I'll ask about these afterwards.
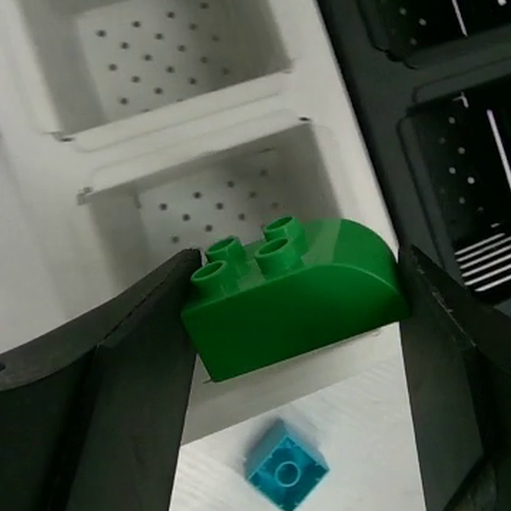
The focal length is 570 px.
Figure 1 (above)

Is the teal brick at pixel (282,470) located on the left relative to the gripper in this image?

yes

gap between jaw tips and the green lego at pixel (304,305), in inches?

approx. 1.1 in

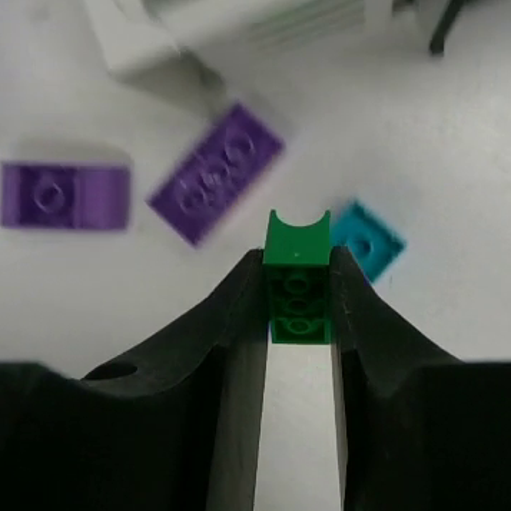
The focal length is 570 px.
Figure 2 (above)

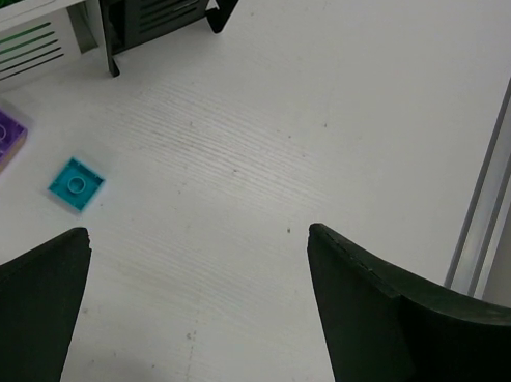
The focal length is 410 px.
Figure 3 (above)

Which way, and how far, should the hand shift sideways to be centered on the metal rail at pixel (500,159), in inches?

right: 12.4 in

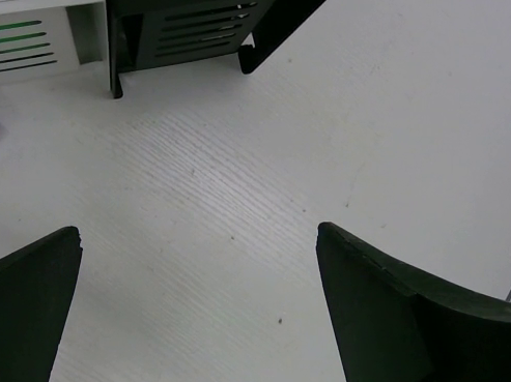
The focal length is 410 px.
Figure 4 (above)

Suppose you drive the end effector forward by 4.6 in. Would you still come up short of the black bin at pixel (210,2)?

no

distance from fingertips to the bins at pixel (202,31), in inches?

approx. 5.3 in

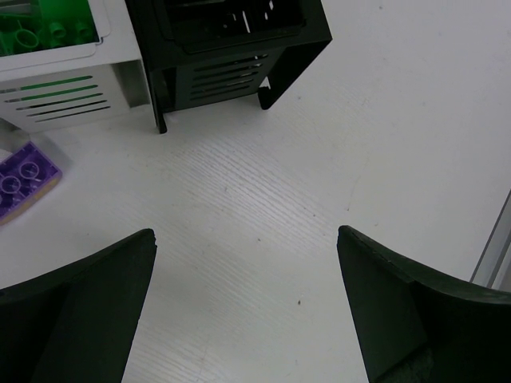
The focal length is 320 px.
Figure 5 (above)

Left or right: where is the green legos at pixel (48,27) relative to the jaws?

left

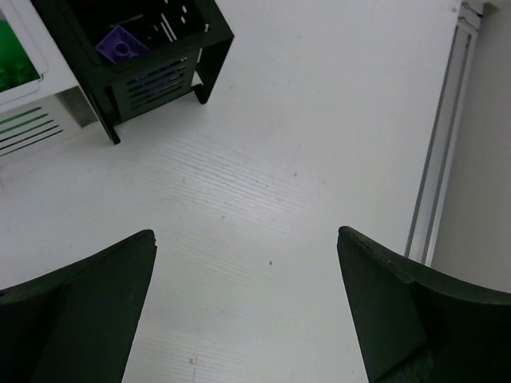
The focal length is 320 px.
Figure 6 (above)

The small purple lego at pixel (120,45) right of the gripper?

no

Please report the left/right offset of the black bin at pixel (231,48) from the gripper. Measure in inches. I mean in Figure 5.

left: 0.3 in

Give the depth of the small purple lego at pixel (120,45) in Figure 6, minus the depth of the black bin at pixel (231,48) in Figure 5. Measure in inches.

4.5 in

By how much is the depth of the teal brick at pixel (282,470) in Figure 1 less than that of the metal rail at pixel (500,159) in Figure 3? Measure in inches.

5.5 in

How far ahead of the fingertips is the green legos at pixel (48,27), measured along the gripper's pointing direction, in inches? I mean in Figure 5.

approx. 5.1 in

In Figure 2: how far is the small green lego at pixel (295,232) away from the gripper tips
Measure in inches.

approx. 0.4 in

